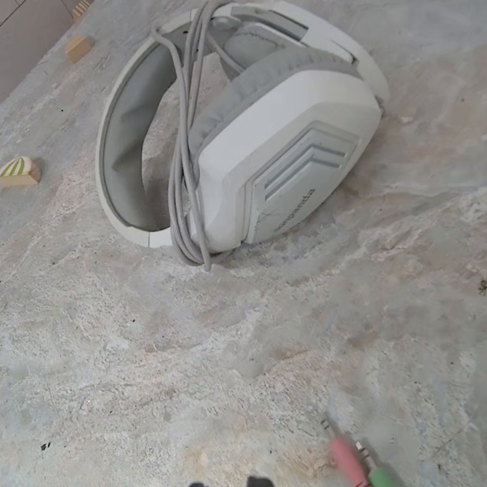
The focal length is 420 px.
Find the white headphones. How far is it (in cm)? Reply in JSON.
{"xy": [268, 150], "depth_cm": 20.5}
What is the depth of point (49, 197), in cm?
41.1
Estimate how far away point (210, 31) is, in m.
0.281
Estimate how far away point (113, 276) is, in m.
0.326
